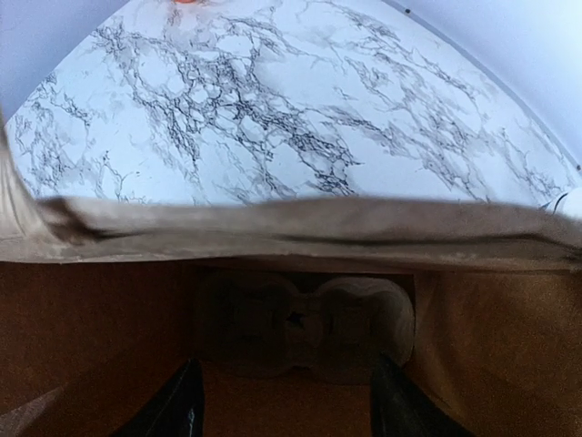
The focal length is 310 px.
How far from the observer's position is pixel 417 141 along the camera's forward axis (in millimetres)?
369

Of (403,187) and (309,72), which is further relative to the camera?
(309,72)

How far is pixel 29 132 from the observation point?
0.387 m

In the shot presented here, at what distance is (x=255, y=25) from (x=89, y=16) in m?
0.324

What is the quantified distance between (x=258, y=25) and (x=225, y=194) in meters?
0.268

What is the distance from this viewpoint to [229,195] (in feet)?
1.170

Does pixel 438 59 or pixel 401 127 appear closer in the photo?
pixel 401 127

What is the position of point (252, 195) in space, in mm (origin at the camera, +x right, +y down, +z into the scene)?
(-35, -23, 356)

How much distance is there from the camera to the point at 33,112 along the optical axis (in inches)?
15.56

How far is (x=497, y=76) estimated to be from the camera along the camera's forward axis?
40.4 centimetres

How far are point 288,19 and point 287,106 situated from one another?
16.4 cm

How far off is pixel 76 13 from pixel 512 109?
0.758 meters

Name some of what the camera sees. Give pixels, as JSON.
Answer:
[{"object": "moulded tray", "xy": [318, 332]}]

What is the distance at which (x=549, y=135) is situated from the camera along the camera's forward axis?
14.89 inches

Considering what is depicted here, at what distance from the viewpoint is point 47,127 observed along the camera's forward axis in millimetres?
386

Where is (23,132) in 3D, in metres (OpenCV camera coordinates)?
(-0.436, -0.139, 0.387)

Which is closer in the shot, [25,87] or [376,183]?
[376,183]

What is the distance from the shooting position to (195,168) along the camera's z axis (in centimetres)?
36.4
